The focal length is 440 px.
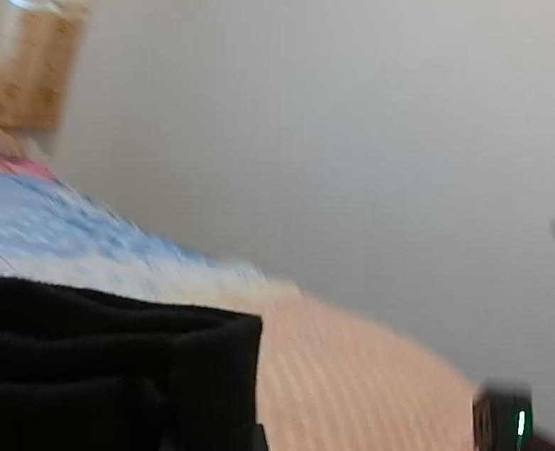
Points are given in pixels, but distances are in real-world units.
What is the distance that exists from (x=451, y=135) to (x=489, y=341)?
0.66 metres

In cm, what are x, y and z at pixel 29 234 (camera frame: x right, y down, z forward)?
(-44.4, -0.2, 69.7)

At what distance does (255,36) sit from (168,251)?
1.24 meters

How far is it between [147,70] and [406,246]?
1.48 m

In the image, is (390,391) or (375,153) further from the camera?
(375,153)

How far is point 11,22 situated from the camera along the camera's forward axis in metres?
1.43

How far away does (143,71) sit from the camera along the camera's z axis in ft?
6.65

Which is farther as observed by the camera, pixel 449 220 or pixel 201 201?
pixel 201 201

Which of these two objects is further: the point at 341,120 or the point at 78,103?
the point at 78,103

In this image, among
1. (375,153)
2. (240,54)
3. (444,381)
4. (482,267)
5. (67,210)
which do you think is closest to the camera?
(444,381)

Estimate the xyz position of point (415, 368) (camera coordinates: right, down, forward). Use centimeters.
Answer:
(19.7, 18.8, 56.0)

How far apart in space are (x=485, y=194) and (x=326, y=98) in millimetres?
655

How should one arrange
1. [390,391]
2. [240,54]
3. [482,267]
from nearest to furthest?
[390,391], [482,267], [240,54]

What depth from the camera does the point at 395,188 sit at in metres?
1.42

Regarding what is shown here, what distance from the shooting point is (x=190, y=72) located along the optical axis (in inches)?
73.92

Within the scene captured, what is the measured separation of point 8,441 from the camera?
0.09 meters

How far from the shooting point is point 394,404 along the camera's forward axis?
1.498ft

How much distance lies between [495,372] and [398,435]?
1044 millimetres

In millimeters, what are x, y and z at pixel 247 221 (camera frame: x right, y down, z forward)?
(-119, -14, 1725)

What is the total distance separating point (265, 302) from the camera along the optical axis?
68.9 cm

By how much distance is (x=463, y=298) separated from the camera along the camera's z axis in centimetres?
129.7

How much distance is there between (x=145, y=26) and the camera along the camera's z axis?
6.693 ft

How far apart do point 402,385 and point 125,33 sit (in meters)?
2.09
